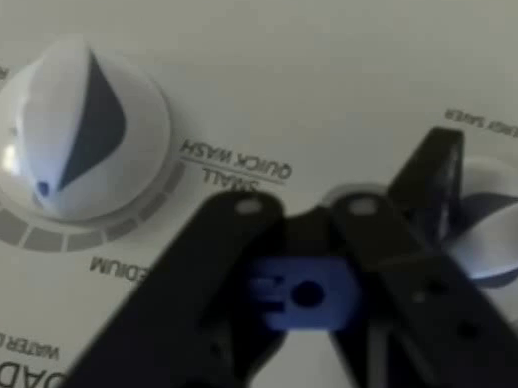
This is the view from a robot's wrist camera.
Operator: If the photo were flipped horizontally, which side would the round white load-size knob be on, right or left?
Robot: right
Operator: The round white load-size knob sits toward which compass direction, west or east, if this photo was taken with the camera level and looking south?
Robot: east
